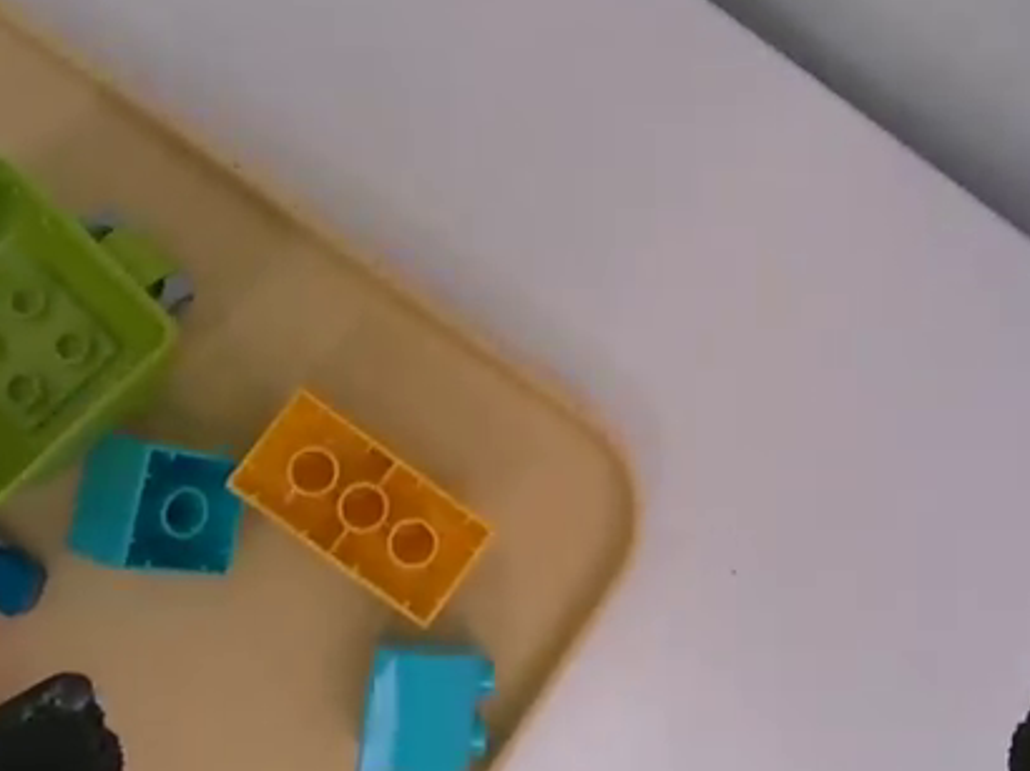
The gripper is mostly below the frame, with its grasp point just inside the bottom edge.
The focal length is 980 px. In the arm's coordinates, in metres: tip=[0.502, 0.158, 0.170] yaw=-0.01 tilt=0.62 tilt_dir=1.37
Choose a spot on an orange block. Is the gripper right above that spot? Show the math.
Orange block: pixel (363, 508)
Where the gripper would land: (472, 601)
Gap right in the image ~ -0.030 m
Gap up in the image ~ 0.026 m
Image right, in the arm's axes = (cos(yaw), sin(yaw)) = (cos(-0.01), sin(-0.01)) = (1.000, -0.010)
Image up, in the arm's axes = (-sin(yaw), cos(yaw)) = (0.010, 1.000)
Move = gap right * image right + gap up * image up = -0.030 * (1.000, -0.010) + 0.026 * (0.010, 1.000) = (-0.030, 0.026) m
New position = tip + move = (0.502, 0.158) + (-0.030, 0.026) = (0.472, 0.184) m
Length of the move = sqrt((-0.030)**2 + 0.026**2) = 0.040 m
Lined up (within 0.02 m)? 0.040 >= 0.02, so no
